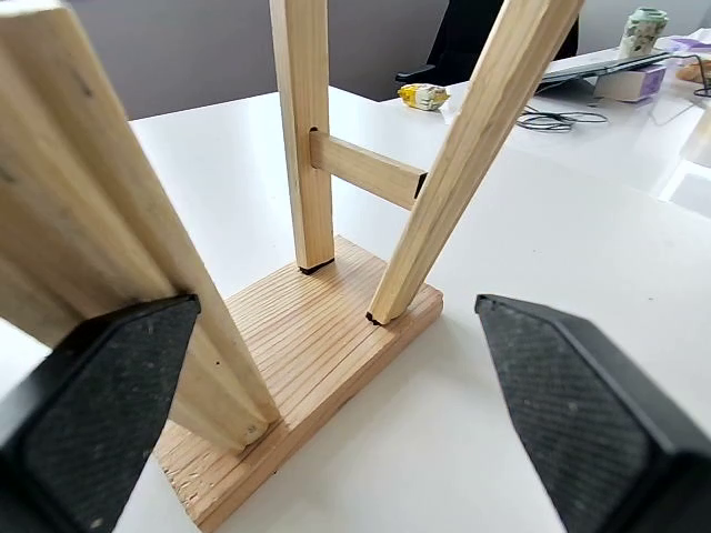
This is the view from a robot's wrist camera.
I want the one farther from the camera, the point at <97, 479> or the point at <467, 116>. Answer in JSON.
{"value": "point at <467, 116>"}
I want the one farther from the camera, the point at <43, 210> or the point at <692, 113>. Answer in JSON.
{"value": "point at <692, 113>"}
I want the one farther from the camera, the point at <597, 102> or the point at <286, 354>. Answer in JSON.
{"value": "point at <597, 102>"}
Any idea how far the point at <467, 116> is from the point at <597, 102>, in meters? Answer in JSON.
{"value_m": 0.789}
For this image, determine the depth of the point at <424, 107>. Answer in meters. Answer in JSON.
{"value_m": 0.710}
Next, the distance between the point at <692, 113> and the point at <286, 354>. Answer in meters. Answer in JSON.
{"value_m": 0.921}
